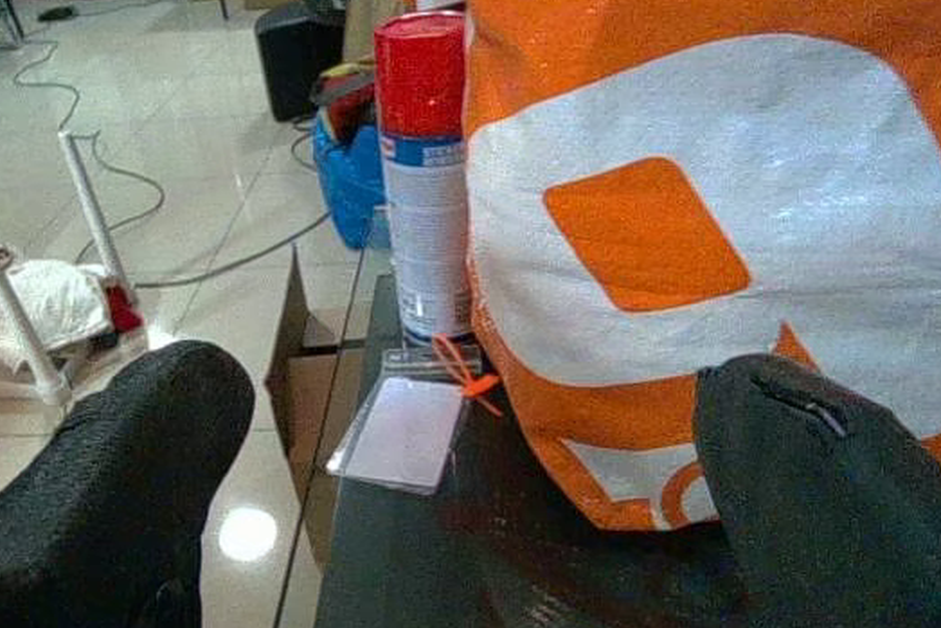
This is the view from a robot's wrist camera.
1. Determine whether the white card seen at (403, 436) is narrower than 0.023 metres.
no
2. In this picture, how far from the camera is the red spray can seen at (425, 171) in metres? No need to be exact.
about 0.38 metres
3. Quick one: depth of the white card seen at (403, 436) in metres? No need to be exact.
about 0.40 metres
